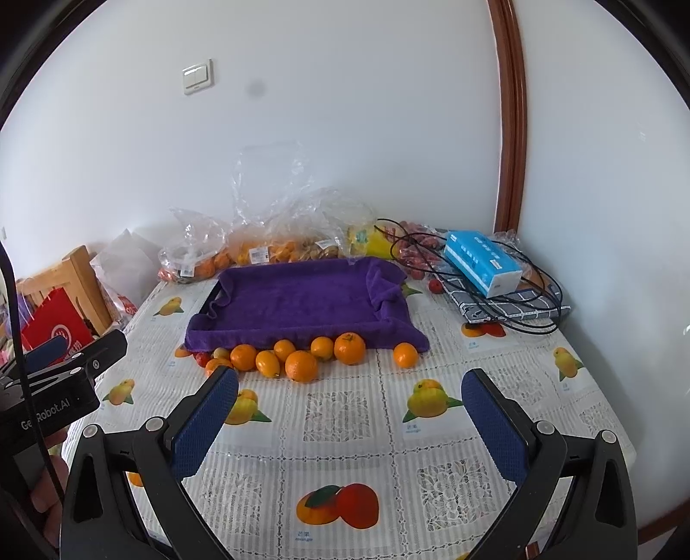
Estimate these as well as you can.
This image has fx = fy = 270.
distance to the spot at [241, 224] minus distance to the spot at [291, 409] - 126 millimetres
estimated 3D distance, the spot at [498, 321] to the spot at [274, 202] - 454 millimetres
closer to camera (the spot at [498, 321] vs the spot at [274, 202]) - The spot at [498, 321]
